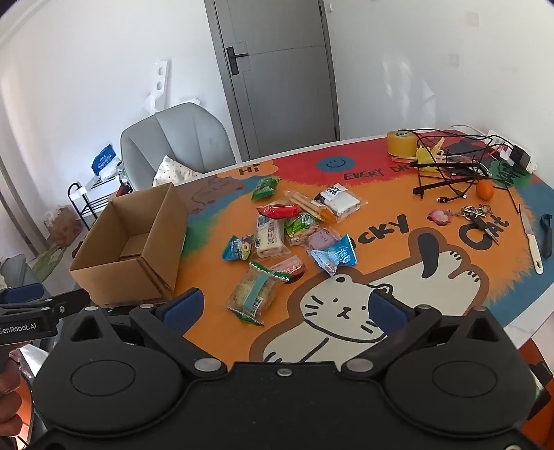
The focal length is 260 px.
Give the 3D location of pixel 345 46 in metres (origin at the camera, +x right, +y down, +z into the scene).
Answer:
(0.410, -1.220, 1.390)

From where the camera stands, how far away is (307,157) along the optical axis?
0.651m

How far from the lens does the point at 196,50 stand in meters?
1.483

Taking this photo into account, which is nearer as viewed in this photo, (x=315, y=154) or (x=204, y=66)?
(x=315, y=154)

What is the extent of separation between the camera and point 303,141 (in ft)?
6.925

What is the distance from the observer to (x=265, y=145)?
2059 millimetres

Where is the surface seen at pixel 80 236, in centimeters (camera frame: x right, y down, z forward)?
(-198.5, 8.6, 193.7)

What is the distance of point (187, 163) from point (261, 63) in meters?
1.162

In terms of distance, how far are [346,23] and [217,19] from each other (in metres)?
0.907

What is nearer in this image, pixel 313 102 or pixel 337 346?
pixel 337 346

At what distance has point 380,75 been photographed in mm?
1163

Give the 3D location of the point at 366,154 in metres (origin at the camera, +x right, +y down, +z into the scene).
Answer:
(0.206, -0.185, 0.612)

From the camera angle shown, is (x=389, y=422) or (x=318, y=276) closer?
(x=389, y=422)

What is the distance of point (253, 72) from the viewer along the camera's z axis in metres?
1.682

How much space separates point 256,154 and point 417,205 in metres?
1.823

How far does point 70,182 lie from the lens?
5.953ft

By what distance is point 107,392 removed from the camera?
0.125 feet

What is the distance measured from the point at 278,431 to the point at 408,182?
539 mm

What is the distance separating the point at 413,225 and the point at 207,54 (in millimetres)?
1866

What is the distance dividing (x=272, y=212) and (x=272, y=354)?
0.213 metres

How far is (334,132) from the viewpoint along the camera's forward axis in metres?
2.104

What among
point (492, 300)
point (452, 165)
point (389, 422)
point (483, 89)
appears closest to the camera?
point (389, 422)

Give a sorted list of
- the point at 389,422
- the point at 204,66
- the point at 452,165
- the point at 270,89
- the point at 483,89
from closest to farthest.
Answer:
the point at 389,422, the point at 452,165, the point at 483,89, the point at 204,66, the point at 270,89
